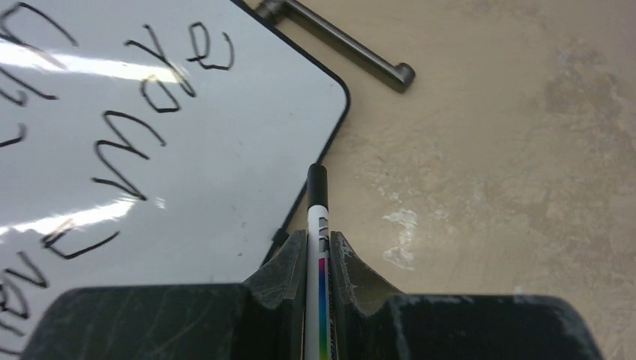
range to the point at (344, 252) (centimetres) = 11.4
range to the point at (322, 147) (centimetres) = 31.4
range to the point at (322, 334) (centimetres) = 10.3
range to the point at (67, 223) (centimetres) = 23.6
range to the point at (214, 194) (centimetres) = 27.6
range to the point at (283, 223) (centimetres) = 30.2
